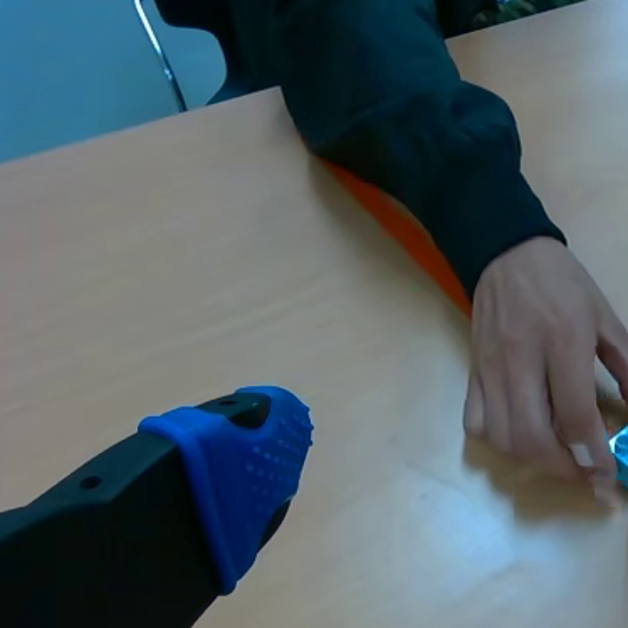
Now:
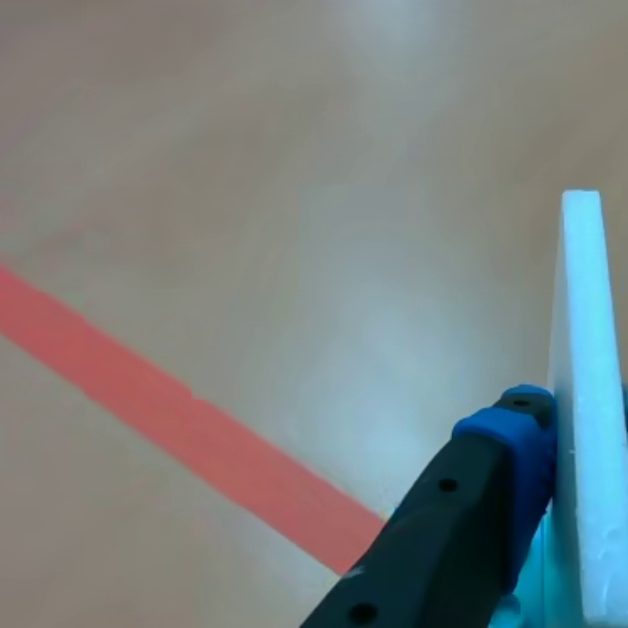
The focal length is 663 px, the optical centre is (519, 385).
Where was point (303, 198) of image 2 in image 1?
[568, 222]
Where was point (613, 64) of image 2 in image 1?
out of view
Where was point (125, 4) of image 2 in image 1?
[482, 78]
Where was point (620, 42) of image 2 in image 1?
out of view
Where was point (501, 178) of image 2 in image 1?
out of view
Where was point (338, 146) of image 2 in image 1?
[593, 197]
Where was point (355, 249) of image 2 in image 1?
[591, 257]
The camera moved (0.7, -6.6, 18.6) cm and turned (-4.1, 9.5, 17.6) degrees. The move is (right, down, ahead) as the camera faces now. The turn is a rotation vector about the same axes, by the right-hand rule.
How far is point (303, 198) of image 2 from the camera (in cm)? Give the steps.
Same point in image 1: (568, 222)
Lens distortion: small
Without the rotation = (568, 222) rotated by (4.1, -9.5, -17.6) degrees = (399, 179)
Parallax in x = 399 - 303 = 96 px
Pixels from centre = 399 - 519 = -120 px
Depth = (focal length * move right - pixels from centre * move ahead) / parallax = (663 * 0.7 - (-120) * 18.6) / 96 = (464.1 - (-2232)) / 96 = 2696.1 / 96 = 28.1 cm
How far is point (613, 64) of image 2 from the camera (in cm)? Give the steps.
Same point in image 1: out of view, so can't triangulate
Depth ≈ 34.3 cm
